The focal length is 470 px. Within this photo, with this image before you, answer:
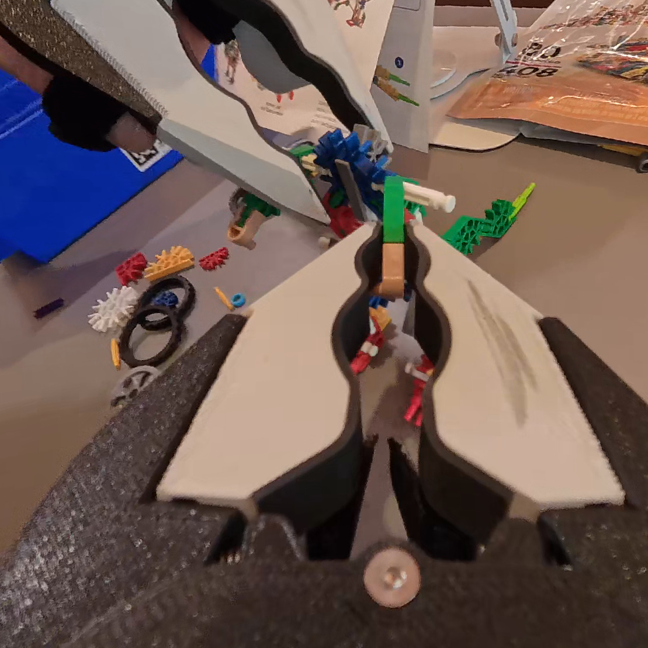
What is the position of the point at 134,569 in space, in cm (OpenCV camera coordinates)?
(-2.1, 2.8, 6.3)

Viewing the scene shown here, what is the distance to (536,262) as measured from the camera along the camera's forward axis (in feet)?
0.86

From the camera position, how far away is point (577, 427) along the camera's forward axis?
0.230 feet

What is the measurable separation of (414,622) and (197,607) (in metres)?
0.02

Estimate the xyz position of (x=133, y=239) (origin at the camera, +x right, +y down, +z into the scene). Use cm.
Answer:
(-15.8, -7.7, 42.9)

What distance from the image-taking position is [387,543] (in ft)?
0.71

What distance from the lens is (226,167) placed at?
0.16 m

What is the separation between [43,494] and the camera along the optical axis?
1.035 ft

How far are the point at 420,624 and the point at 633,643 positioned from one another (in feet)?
0.07

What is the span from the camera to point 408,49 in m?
0.27

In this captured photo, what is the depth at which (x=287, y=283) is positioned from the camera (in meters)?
0.11

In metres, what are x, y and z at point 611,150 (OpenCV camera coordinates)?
(0.195, -0.118, 0.281)

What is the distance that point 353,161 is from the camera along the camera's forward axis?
6.41 inches

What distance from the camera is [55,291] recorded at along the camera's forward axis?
0.43m
